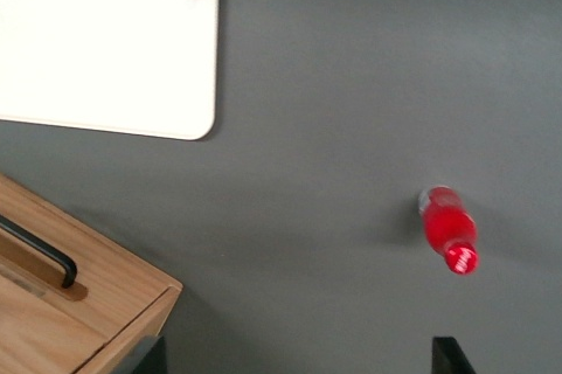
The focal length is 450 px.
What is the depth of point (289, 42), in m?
0.56
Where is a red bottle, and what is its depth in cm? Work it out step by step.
Pixel: (448, 222)
Edges: (429, 243), (471, 218)
Size in the image = √((471 - 429)² + (243 - 218)²) = 49 px
Real size ≈ 5.2 cm
Depth = focal length · real size / size in the image = 450 · 5.2 / 49 = 47.8 cm
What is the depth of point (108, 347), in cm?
48.7
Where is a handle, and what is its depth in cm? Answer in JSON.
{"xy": [8, 226], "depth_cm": 51.7}
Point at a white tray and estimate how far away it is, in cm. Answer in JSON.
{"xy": [81, 15], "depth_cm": 58.1}
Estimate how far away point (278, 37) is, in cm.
56.0
